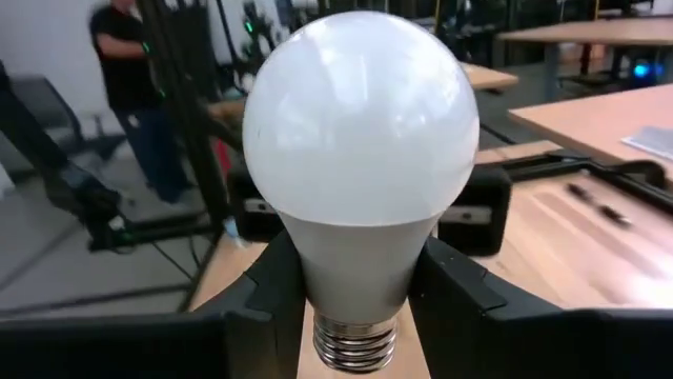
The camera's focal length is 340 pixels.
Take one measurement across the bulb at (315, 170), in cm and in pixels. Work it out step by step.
True size ≈ 4.5 cm
Endpoints: (244, 140), (435, 222)
Size in the image = √((435 − 244)² + (222 − 140)²) = 208 px
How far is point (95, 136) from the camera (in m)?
2.604
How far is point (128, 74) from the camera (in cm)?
191.4
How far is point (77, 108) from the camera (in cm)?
270.0
